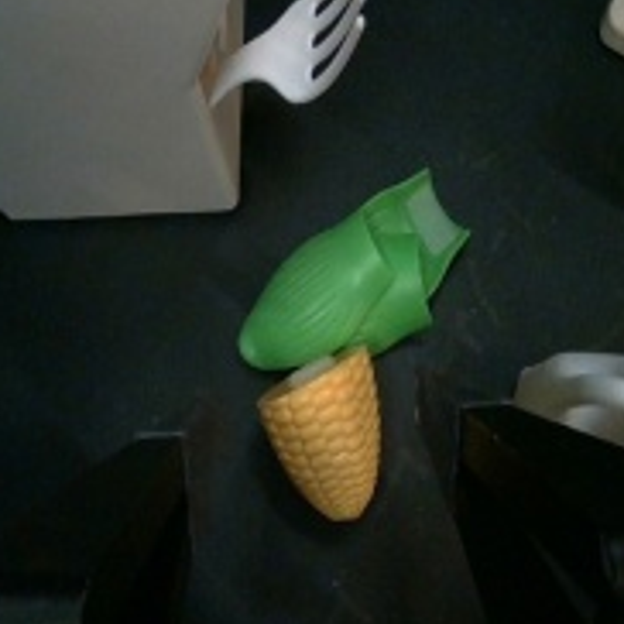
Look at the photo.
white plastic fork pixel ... (306, 25)
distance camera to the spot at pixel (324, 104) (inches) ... 8.4
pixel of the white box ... (73, 53)
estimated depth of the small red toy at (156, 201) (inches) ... no small red toy visible
